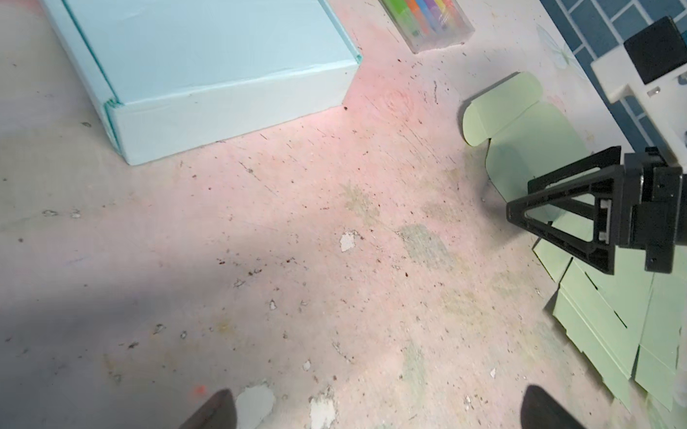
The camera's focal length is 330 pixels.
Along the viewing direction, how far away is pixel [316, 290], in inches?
That's 8.0 in.
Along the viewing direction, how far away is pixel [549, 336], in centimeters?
26.3 cm.
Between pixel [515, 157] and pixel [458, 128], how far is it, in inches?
My estimate is 3.1 in.
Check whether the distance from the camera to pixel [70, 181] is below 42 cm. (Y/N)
Y
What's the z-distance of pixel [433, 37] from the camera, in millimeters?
335 mm from the camera.
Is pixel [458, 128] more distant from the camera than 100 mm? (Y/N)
Y
